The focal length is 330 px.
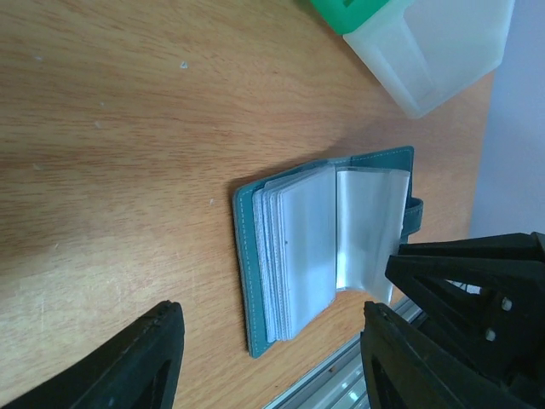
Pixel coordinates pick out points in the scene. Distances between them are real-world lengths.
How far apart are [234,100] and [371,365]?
12.5 centimetres

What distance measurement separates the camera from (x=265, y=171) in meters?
0.184

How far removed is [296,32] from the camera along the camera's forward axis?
18.5cm

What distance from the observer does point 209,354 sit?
0.573ft

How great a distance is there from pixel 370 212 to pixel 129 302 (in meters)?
0.148

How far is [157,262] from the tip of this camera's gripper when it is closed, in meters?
0.068

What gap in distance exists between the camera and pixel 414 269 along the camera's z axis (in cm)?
19.5

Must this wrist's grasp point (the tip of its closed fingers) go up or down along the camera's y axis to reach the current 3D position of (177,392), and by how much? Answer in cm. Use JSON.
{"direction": "down", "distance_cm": 5.9}

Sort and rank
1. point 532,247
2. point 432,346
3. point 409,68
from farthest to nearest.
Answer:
point 409,68 > point 532,247 > point 432,346

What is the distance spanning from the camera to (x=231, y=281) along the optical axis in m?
0.178

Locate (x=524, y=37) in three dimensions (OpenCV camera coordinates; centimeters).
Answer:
(45.3, -29.3, 58.8)

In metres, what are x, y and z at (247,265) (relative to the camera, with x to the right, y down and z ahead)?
(-0.012, 0.033, 0.172)

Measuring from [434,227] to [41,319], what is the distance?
0.460m

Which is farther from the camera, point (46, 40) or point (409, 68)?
point (409, 68)

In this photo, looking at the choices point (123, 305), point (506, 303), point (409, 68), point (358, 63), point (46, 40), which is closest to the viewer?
point (46, 40)

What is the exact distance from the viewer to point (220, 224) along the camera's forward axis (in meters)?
0.166

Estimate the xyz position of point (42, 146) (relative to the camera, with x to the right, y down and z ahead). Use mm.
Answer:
(-72, -17, 105)

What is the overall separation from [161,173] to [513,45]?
28.46 inches

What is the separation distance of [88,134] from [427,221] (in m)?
0.414

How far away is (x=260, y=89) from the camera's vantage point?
0.562 feet

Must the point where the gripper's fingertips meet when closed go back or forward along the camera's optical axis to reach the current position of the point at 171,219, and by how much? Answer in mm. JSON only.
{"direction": "forward", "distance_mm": 49}

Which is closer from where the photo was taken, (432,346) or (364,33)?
(432,346)

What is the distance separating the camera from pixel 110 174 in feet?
0.400

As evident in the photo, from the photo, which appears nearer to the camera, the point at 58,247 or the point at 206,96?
the point at 58,247

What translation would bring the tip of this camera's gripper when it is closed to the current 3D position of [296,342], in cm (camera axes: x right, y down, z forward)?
(1.9, 6.6, 14.1)

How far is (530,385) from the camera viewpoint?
0.525ft

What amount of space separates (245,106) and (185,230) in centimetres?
6.8
